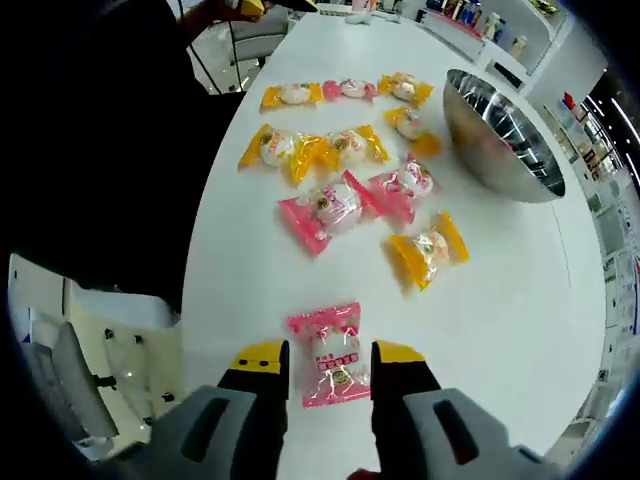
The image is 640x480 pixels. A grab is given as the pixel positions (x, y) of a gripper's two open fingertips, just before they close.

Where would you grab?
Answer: [[400, 143], [423, 122]]

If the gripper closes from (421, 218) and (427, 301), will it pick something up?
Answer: Yes

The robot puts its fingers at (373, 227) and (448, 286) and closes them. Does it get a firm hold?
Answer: Yes

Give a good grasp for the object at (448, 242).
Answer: [[392, 270], [462, 234]]

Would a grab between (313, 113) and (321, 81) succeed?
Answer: Yes

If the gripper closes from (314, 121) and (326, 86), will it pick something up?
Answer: No

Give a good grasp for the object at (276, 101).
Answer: [[260, 97], [327, 98]]

